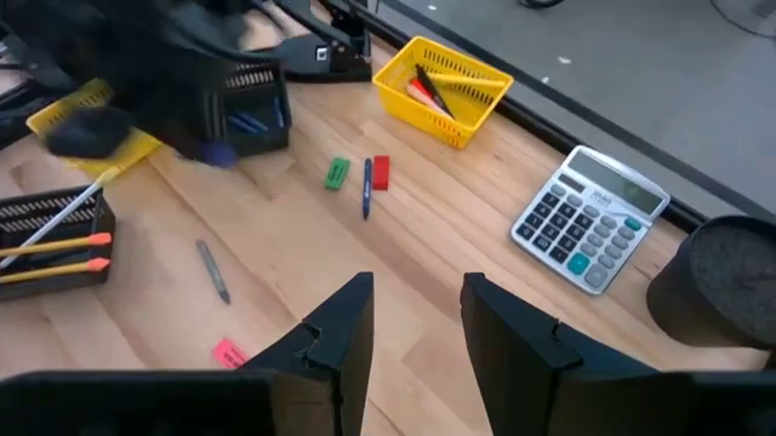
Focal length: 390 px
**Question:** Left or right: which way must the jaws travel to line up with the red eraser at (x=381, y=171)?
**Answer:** left

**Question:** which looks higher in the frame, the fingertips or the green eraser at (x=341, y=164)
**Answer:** The green eraser at (x=341, y=164).

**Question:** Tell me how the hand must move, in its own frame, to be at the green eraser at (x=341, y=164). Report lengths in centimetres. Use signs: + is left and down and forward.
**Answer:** [6.7, 5.5, 40.6]

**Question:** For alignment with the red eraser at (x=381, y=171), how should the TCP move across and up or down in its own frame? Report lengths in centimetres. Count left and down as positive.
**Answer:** [1.6, 6.2]

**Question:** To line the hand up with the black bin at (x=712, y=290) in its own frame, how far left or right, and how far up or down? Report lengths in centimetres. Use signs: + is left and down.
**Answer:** [-26.9, 11.6]

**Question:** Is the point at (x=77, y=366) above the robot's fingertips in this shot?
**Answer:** No.

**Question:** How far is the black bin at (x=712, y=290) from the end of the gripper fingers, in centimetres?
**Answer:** 35.2

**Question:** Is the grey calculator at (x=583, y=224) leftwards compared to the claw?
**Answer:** No.

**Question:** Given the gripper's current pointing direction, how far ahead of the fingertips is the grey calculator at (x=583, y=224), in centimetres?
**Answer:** 31.9

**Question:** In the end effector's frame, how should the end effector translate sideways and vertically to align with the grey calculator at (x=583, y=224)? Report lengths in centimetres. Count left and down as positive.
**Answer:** [-21.5, 10.4]

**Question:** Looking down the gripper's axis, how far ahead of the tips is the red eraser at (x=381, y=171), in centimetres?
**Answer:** 39.7

